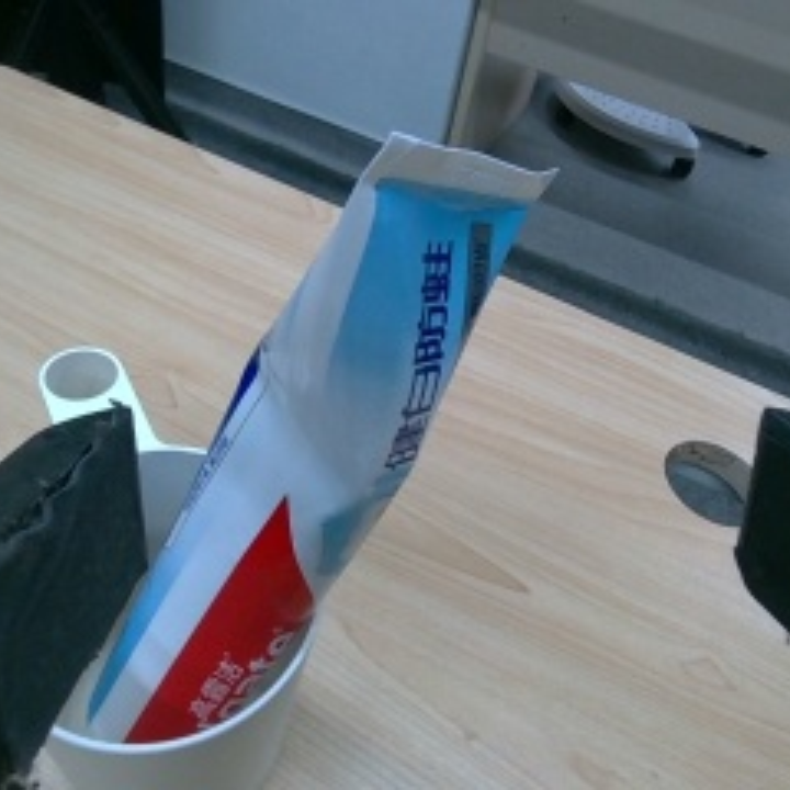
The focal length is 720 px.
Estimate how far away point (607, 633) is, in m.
0.278
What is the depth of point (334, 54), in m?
1.492
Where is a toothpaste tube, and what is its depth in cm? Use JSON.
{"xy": [350, 370], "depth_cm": 12.6}
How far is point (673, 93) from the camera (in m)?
1.259
